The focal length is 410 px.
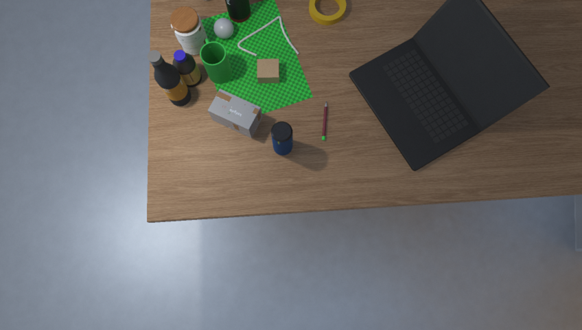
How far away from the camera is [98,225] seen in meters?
1.963

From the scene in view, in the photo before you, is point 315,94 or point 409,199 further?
point 315,94

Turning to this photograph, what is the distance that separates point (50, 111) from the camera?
6.893ft

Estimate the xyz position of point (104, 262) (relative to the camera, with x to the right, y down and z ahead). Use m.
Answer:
(-0.878, 0.457, 1.922)

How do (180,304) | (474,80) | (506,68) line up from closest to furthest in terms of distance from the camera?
(506,68) → (474,80) → (180,304)

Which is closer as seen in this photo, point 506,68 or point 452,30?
point 506,68

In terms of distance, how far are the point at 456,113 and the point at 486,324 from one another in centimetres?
120.8

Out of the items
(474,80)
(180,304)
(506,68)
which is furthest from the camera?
(180,304)

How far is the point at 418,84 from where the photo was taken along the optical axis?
3.769 ft

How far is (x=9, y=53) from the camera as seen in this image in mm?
2177

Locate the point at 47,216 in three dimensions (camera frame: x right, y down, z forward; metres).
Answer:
(-1.180, 0.251, 1.973)

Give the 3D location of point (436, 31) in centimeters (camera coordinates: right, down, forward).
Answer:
(40.0, -36.6, 112.0)

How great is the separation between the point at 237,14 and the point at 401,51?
0.481m

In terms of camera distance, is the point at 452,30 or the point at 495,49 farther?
the point at 452,30

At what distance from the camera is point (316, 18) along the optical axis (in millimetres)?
1194

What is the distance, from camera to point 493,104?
1.067 m

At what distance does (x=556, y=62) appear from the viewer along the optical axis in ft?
3.864

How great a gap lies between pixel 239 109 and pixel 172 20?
0.293 m

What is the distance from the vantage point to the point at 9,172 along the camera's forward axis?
2.024m

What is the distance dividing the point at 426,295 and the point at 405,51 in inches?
47.54

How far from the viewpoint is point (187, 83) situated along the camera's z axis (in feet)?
3.731

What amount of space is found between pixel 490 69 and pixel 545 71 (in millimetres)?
259

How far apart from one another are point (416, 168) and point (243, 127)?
1.544 feet
